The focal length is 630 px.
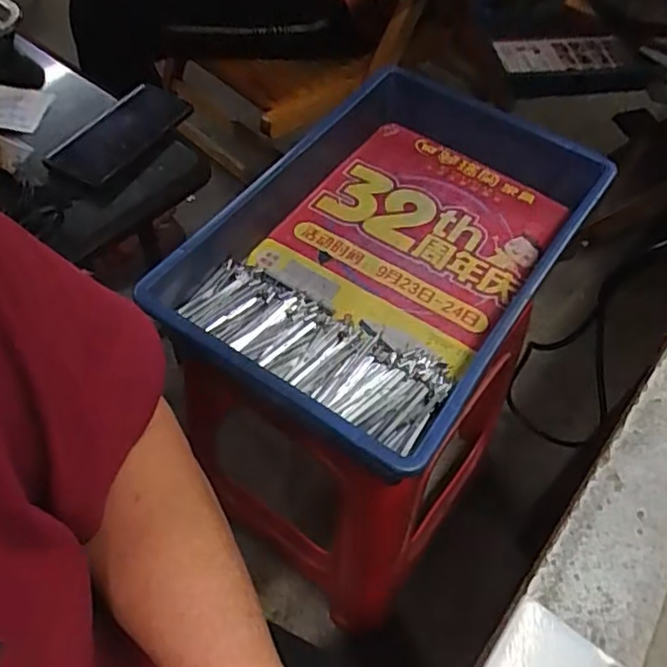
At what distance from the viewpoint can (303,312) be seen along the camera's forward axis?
0.561 m

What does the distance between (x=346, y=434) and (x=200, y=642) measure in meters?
0.226

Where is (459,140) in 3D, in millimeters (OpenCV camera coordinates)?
(142, -218, 709)

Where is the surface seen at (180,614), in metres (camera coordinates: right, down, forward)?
(-0.065, 0.121, 0.269)

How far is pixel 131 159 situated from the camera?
0.608 m

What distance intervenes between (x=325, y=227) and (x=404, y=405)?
0.243m

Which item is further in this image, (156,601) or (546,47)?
(546,47)

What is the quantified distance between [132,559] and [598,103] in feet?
4.546

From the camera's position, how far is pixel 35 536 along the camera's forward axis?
0.777ft

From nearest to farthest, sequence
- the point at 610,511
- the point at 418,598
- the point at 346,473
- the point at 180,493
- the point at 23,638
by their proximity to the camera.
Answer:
the point at 23,638
the point at 180,493
the point at 610,511
the point at 346,473
the point at 418,598

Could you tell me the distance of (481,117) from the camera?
26.52 inches

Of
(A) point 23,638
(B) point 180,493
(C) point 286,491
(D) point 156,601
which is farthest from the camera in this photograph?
(C) point 286,491

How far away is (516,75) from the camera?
4.155ft

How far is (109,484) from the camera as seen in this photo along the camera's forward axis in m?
0.283

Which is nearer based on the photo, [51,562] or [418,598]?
[51,562]

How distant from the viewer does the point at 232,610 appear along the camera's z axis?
27.8 centimetres

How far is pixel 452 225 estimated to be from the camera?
0.668m

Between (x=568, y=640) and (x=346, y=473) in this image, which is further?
(x=346, y=473)

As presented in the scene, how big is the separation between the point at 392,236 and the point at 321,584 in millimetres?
468

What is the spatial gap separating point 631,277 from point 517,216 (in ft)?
0.660

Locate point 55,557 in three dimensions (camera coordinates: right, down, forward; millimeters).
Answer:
(-109, 88, 247)

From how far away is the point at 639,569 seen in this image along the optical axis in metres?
0.333

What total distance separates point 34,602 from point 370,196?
0.543 metres
